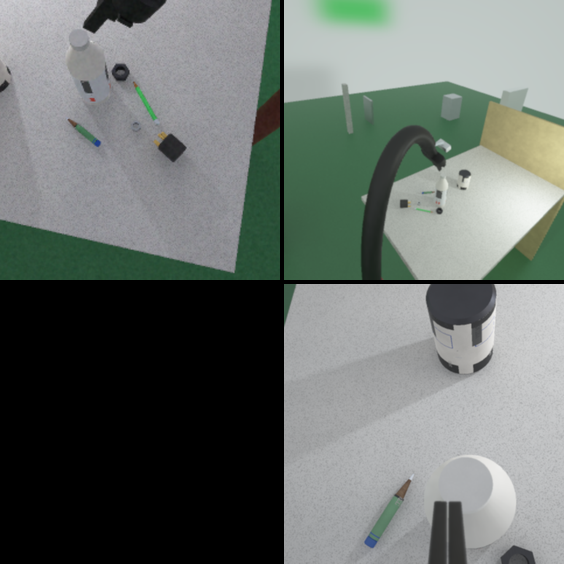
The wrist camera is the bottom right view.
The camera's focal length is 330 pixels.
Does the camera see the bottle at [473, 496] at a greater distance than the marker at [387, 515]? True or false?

false

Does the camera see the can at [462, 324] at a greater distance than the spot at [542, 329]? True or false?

false

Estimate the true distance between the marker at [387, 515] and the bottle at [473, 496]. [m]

0.214

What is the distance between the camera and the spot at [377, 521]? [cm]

37.5

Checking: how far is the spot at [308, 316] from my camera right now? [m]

0.509

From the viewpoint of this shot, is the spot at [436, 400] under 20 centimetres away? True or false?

false

